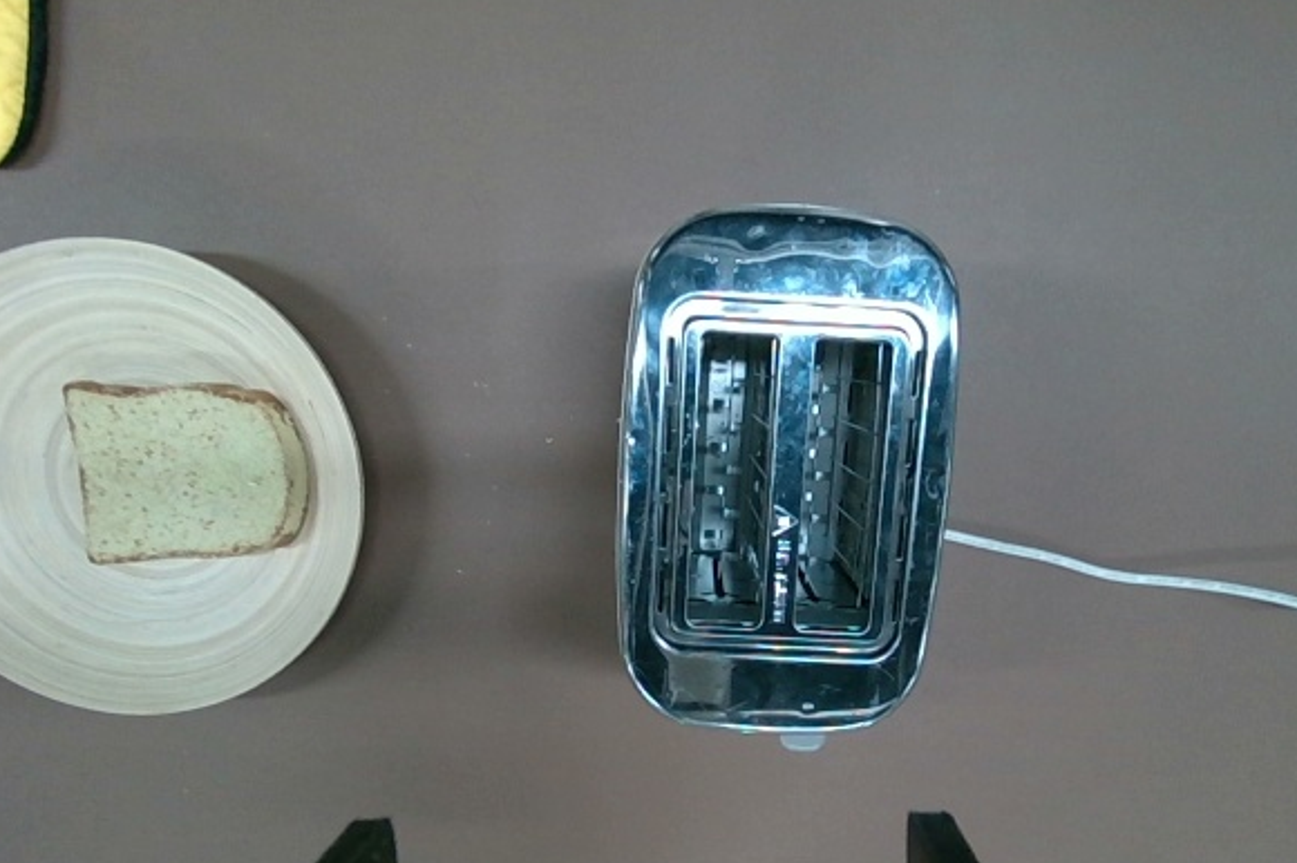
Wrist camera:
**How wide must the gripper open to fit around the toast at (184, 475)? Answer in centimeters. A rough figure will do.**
roughly 14 cm

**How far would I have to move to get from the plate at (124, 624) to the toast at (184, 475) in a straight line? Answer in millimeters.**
That's roughly 116 mm.

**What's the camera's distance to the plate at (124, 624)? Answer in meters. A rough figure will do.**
It's 0.57 m away.

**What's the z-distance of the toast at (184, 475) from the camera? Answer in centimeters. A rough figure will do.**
Close to 55 cm.

